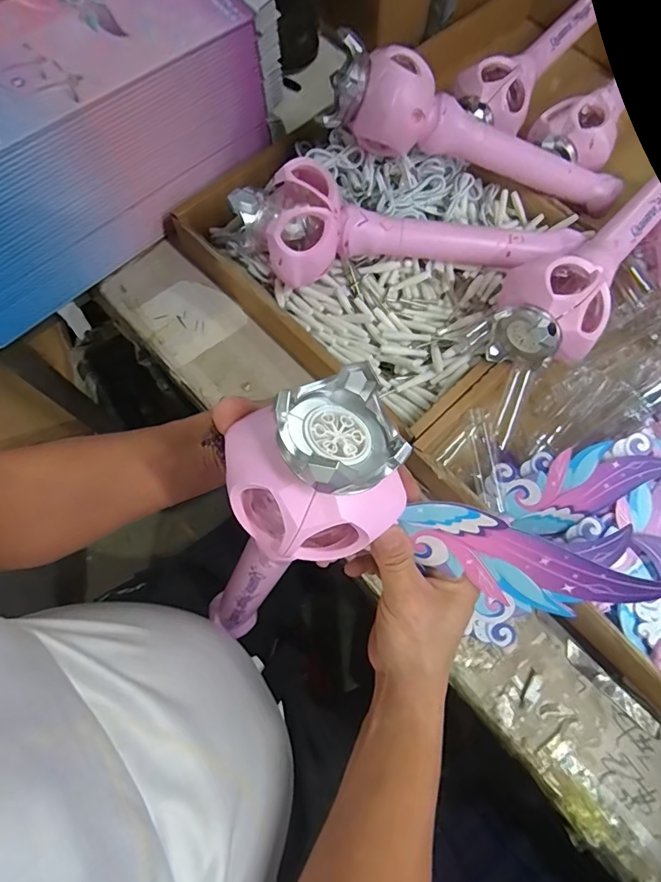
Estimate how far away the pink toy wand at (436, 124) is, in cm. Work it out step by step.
Opposite edges: (334, 98), (620, 181)
Physical size ≈ 33.2 cm
Size in the image = √((620 - 334)² + (181 - 98)²) = 298 px
Focal length ≈ 450 px
Distance = focal length · physical size / size in the image = 450 · 33.2 / 298 = 50.1 cm
